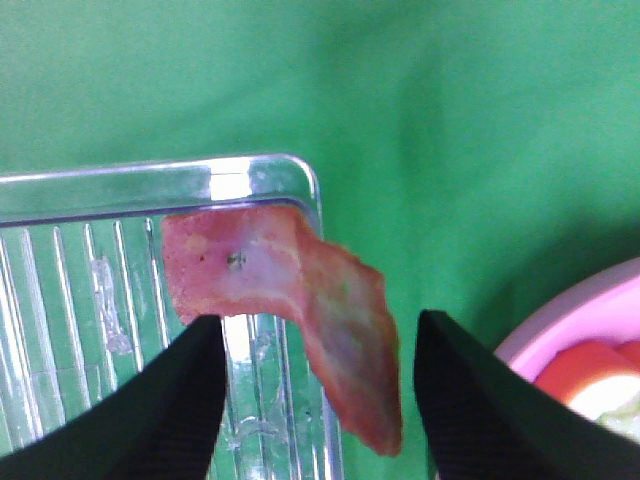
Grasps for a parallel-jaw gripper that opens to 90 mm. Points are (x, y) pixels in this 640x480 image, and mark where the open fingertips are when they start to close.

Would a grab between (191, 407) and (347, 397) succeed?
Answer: No

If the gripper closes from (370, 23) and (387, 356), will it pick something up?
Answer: No

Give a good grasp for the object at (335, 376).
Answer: [[262, 315], [420, 301]]

